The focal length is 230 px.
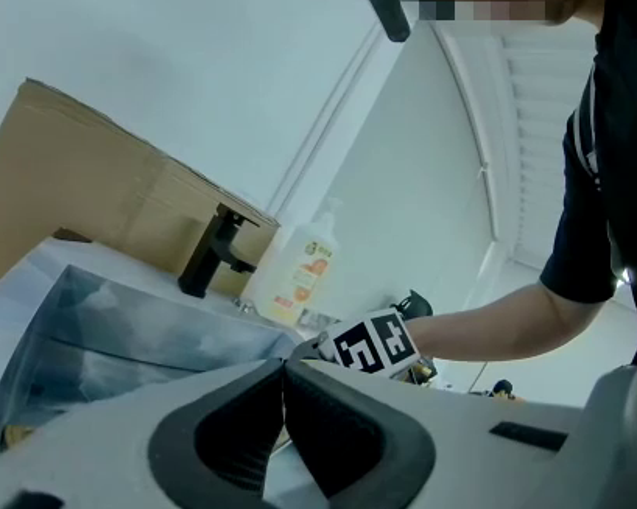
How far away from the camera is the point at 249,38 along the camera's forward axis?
391 millimetres

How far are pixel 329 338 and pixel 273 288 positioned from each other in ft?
0.791

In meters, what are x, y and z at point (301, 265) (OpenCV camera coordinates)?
(-0.035, 0.023, 0.488)

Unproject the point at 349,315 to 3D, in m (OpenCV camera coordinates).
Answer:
(0.177, 0.337, 1.298)

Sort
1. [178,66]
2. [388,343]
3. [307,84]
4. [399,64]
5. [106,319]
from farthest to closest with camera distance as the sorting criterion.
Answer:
[399,64] → [307,84] → [178,66] → [106,319] → [388,343]

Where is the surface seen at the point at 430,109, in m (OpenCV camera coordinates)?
(0.717, -0.876, 1.268)

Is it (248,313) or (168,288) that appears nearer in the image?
(168,288)

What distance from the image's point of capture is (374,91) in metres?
0.639

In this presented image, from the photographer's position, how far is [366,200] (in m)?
1.091

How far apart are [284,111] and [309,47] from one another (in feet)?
0.667

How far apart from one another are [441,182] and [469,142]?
683mm

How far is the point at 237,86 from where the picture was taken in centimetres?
41.7

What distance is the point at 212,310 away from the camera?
0.377m

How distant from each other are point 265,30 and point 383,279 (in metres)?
1.315

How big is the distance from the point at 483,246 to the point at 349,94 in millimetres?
3406

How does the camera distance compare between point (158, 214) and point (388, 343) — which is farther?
point (158, 214)

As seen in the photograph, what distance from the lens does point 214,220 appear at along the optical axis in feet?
1.244

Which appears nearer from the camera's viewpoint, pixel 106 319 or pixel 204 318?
pixel 106 319

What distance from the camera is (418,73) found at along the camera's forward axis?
110.1 cm

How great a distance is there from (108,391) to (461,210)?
8.206 feet

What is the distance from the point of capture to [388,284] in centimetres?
147.6

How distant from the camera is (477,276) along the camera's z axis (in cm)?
334.5

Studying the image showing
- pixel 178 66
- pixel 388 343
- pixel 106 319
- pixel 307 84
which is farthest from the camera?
pixel 307 84
